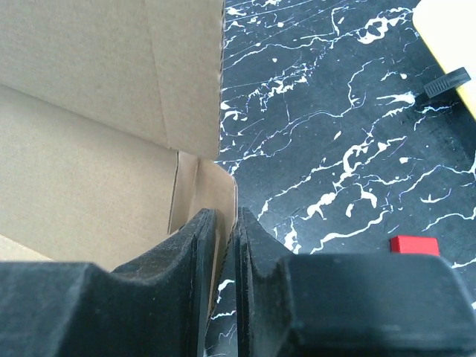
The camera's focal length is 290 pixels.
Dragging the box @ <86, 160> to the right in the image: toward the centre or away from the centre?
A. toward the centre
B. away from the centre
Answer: A
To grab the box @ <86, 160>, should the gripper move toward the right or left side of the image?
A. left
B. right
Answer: A
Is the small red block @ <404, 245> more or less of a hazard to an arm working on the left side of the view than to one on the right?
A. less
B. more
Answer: A
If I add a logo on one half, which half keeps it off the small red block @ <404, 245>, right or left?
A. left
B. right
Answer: A
